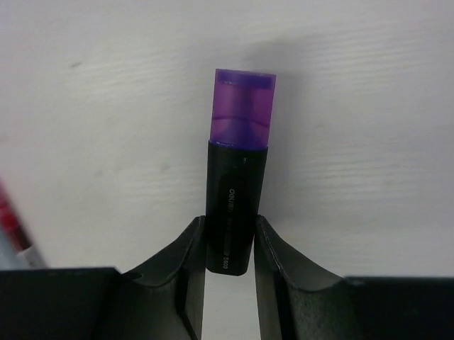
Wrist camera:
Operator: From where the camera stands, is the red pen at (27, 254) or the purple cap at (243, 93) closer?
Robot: the purple cap
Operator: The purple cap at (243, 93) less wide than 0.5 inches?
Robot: no
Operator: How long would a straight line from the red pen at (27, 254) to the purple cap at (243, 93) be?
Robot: ~196 millimeters
